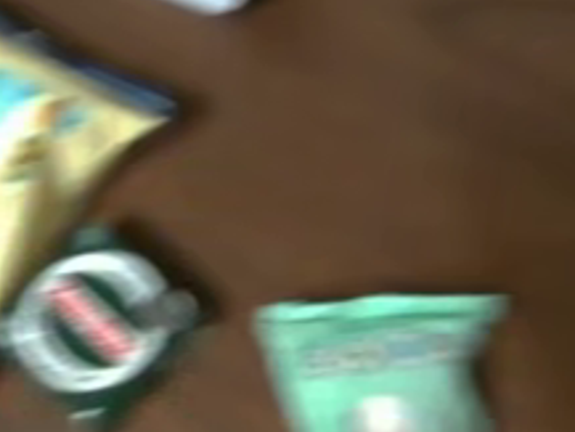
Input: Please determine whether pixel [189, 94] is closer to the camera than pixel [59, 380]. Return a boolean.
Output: False
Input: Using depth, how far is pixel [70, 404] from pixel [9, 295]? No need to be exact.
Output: Around 5 cm.
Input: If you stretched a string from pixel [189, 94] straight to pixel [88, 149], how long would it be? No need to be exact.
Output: Around 7 cm.
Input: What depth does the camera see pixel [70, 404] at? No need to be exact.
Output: Around 32 cm.
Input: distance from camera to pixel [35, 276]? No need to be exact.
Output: Around 34 cm.
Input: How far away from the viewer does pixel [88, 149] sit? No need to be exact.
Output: Around 35 cm.
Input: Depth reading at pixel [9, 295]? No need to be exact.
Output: Around 33 cm.
